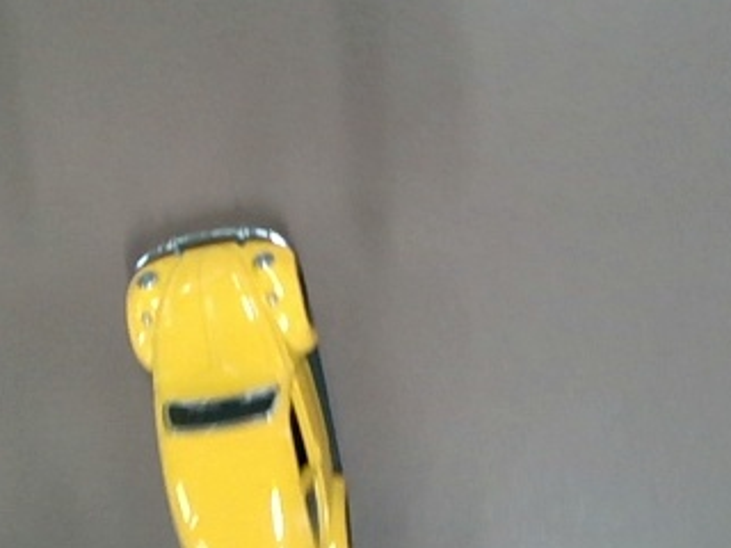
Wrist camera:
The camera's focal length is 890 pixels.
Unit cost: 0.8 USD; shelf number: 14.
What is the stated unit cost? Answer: The stated unit cost is 0.8 USD.
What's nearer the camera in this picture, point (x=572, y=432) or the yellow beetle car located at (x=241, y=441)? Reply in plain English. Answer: Should be the yellow beetle car located at (x=241, y=441).
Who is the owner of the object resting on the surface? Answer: The photo cannot tell.
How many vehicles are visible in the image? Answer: There is one vehicle visible.
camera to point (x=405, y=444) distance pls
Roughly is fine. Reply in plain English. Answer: About 24 cm from the camera.
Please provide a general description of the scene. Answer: A glossy yellow toy car with a rounded body and a silver bumper rests on a plain grey-brown surface. It is seen from above, and part of it extends beyond the bottom edge of the view. The rest of the surface is empty apart from some faint shadows.
